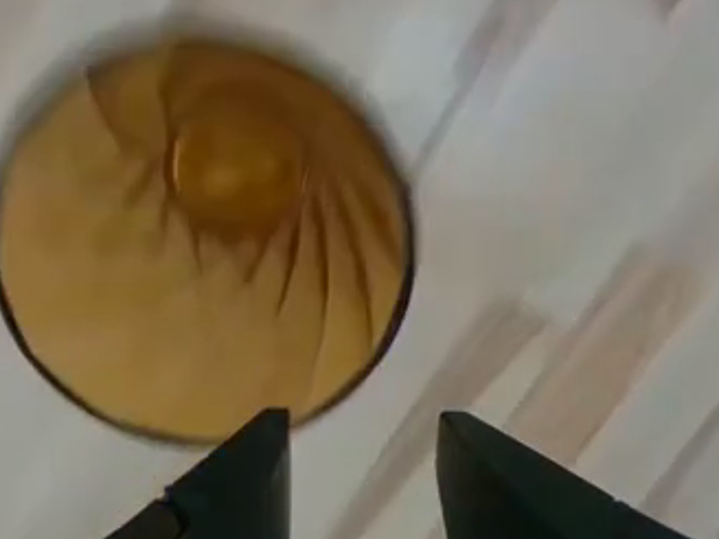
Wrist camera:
Q: So how far away from us is pixel (709, 125) in this picture?
A: 31.6cm.
Q: What's the 3D distance pixel (621, 231) to pixel (516, 20)?
A: 10.2cm.
Q: Guess how far pixel (470, 47) is from the lens.
A: 29.6cm.
Q: How far is it from pixel (709, 125) over to pixel (623, 136)?
A: 3.7cm.
Q: Could you check if pixel (516, 20) is closer to the camera than 20cm? Reply YES or NO.
A: NO.
